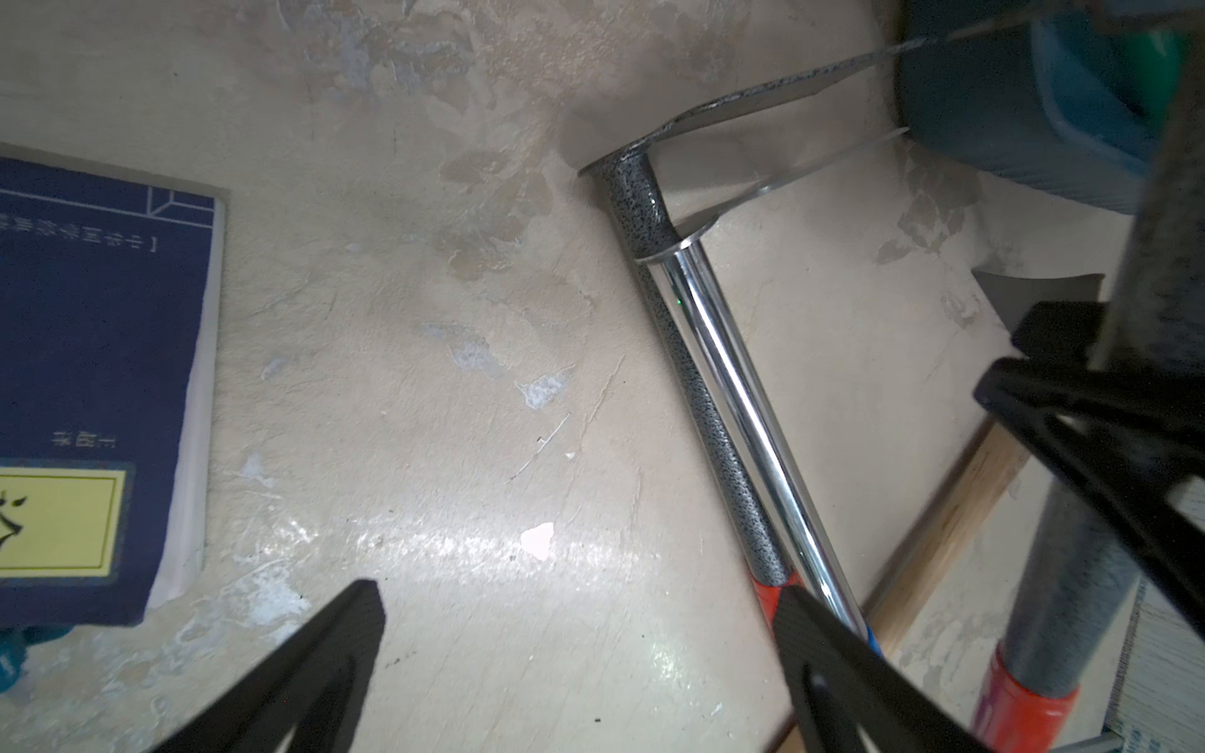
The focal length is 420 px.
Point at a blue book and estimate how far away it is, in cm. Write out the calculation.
Position in the image: (110, 249)
Opposite edges: (112, 178), (112, 624)
Span in pixels = 624 − 178 = 446 px
Actual span ≈ 12.8 cm
Distance from the camera = focal length × actual span / span in pixels = 420 × 12.8 / 446 = 12.1 cm
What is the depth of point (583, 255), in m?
0.197
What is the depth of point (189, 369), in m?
0.137
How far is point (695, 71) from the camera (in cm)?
20.8
